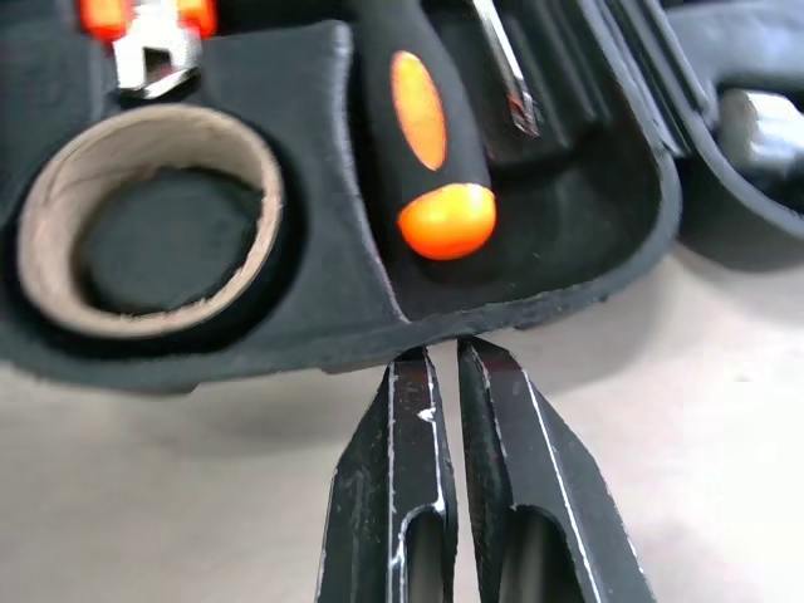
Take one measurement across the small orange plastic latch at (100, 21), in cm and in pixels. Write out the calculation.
True size: about 1.2 cm
Edge pixels: (81, 21), (132, 21)
Size in pixels = 132 - 81 = 51 px
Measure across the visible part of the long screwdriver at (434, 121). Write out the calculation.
True size: about 2.5 cm
Edge pixels: (373, 136), (472, 112)
Size in pixels = sqrt((472 - 373)^2 + (136 - 112)^2) = 102 px
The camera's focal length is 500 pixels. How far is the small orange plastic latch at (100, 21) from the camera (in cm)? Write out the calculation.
Distance from the camera = focal length * true size / size in pixels = 500 * 1.2 / 51 = 11.8 cm
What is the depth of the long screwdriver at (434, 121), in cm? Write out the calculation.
Distance from the camera = focal length * true size / size in pixels = 500 * 2.5 / 102 = 12.3 cm
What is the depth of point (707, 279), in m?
0.13
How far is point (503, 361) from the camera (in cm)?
8.5
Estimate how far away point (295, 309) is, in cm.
10.1
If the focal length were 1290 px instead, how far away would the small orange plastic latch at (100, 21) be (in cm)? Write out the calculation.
Distance from the camera = focal length * true size / size in pixels = 1290 * 1.2 / 51 = 30.4 cm
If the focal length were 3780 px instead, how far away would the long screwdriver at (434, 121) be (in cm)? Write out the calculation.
Distance from the camera = focal length * true size / size in pixels = 3780 * 2.5 / 102 = 92.6 cm
